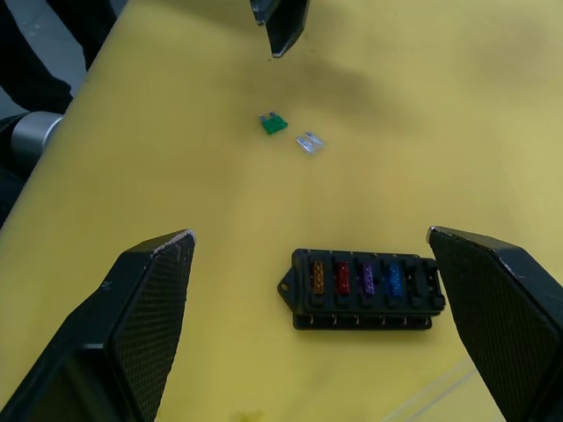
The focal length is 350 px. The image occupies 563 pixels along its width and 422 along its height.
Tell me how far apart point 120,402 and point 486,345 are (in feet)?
0.249

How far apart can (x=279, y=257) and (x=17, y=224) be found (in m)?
0.161

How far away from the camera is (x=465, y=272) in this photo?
0.279 feet

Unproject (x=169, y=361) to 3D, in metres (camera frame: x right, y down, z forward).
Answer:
(-0.027, 0.036, 0.081)

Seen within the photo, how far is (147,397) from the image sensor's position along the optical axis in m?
0.068

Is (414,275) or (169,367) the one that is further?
(414,275)

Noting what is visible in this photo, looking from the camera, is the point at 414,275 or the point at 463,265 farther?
the point at 414,275

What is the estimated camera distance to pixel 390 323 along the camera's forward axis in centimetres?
20.7

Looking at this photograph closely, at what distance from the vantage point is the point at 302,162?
25.8 centimetres

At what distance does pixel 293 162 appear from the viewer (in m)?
0.256

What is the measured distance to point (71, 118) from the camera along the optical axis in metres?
0.248

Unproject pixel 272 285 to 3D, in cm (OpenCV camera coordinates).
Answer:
(-0.7, 4.8, 21.8)

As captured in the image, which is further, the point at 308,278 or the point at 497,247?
the point at 308,278

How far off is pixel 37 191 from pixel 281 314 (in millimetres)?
173

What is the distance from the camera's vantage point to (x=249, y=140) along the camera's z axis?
0.256 m

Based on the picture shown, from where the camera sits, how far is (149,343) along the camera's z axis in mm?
69

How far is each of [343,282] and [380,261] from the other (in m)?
0.029
